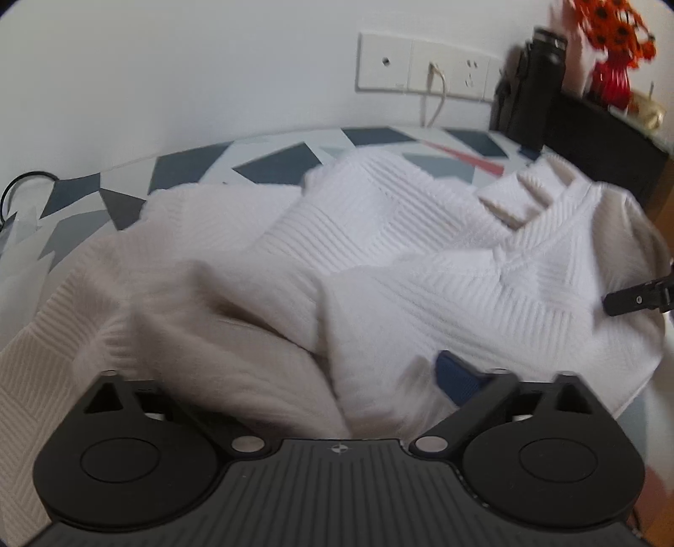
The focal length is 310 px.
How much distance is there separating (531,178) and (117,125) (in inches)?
21.08

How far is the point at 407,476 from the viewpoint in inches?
2.00

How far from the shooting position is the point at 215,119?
37.9 cm

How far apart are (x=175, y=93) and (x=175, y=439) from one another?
43.8cm

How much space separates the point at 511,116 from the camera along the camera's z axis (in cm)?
48.9

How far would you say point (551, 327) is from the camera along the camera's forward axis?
16.8 centimetres

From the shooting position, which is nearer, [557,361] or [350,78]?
[557,361]

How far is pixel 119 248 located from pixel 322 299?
5.35 inches

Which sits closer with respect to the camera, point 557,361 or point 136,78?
point 557,361

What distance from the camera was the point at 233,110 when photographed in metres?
0.380

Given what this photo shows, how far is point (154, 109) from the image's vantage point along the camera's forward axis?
0.332m

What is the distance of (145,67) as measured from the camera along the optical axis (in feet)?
0.939

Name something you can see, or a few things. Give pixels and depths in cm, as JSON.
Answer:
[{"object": "dark flask", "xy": [543, 84], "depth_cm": 39.4}]

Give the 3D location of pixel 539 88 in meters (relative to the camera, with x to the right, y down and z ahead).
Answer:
(0.366, -0.345, 0.404)

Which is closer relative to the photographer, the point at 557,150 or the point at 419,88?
the point at 419,88

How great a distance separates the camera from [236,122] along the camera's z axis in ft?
1.288

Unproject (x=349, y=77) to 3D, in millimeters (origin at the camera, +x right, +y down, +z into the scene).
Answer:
(17, -300, 399)

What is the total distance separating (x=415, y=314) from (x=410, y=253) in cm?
6.4
